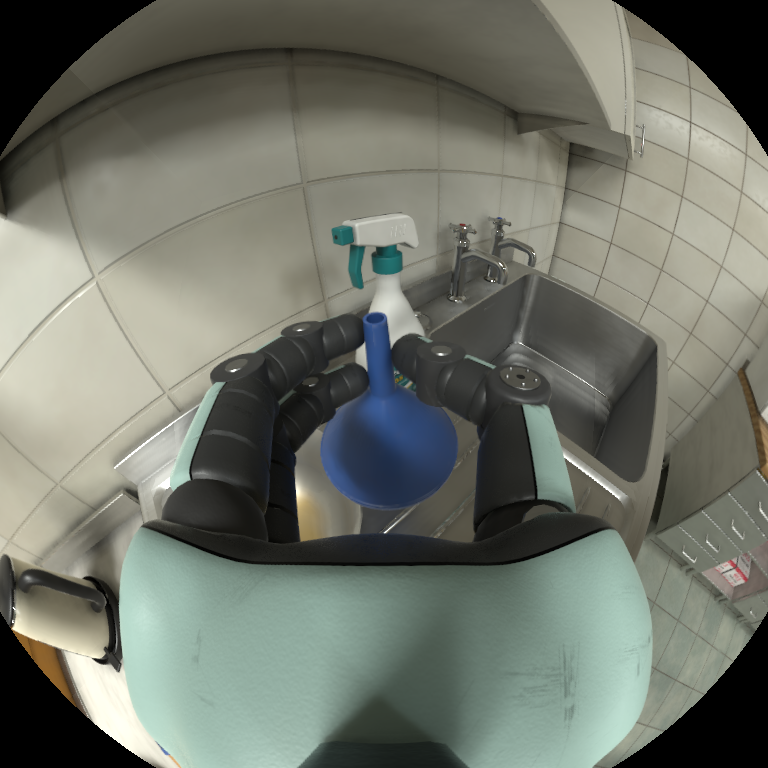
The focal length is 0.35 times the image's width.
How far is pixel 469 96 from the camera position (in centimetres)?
32.4

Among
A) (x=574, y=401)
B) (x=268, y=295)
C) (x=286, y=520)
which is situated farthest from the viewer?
(x=574, y=401)

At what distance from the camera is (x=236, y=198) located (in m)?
0.245

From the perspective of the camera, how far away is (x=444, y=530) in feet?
0.911

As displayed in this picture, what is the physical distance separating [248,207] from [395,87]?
1.075 feet

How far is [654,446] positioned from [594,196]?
125.8 cm

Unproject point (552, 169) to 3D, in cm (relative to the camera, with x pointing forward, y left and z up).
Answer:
(71.0, -70.4, 89.6)

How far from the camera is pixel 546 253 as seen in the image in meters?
1.084

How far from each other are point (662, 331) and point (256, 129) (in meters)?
1.720

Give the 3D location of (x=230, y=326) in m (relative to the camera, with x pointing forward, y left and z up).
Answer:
(0.340, 0.222, 0.083)

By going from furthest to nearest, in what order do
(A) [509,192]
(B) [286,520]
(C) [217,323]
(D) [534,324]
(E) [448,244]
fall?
(D) [534,324] > (A) [509,192] > (E) [448,244] > (C) [217,323] > (B) [286,520]

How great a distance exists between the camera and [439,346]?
0.417ft

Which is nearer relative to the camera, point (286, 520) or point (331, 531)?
point (286, 520)

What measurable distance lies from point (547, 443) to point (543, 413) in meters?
0.016

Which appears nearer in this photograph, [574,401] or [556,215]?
[574,401]

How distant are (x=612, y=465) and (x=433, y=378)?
598 millimetres

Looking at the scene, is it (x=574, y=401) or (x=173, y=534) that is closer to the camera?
(x=173, y=534)

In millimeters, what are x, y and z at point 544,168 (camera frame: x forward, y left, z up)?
(667, -618, 830)

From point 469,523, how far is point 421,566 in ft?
1.007

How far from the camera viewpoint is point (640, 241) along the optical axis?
727mm

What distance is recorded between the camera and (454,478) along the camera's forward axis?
323mm

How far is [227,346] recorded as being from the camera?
0.352 meters

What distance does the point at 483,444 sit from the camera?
0.080 metres
